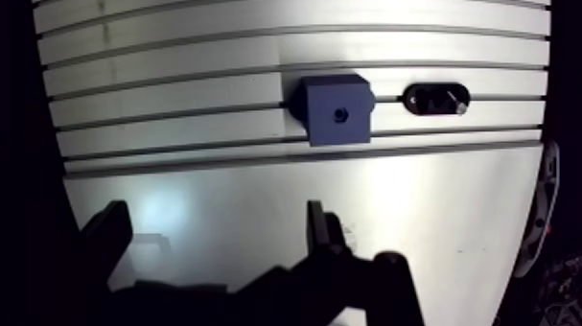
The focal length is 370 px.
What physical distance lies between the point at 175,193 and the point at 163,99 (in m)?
0.140

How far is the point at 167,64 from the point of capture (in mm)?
463

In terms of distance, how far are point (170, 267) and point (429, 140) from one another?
1.510 ft

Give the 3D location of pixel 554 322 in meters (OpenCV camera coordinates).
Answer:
(1.699, 1.013, 1.741)

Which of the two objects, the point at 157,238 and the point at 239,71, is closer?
the point at 239,71

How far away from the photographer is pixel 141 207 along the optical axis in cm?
53.1

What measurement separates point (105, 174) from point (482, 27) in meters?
0.605

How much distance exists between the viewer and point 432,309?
63.9cm

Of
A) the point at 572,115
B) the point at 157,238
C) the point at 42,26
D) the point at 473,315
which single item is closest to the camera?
the point at 42,26

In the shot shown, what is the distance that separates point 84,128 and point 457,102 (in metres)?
0.539

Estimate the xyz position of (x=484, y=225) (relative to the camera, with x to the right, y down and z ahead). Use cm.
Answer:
(33.7, 10.8, 57.0)

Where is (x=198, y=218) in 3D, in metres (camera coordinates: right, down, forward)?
(-0.139, 0.083, 0.541)

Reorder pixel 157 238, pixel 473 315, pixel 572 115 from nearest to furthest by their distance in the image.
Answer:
pixel 157 238 → pixel 473 315 → pixel 572 115

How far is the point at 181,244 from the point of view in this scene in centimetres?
55.9

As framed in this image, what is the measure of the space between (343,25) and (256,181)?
0.813 feet

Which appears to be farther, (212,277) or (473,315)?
(473,315)

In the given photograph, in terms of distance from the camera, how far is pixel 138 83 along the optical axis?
476 mm

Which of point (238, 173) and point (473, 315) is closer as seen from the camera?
point (238, 173)

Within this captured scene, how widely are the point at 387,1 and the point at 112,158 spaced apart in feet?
1.493

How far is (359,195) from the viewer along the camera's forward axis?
1.763ft

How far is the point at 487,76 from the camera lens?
483 mm

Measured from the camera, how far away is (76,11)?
1.388ft

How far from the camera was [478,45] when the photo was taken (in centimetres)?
46.6
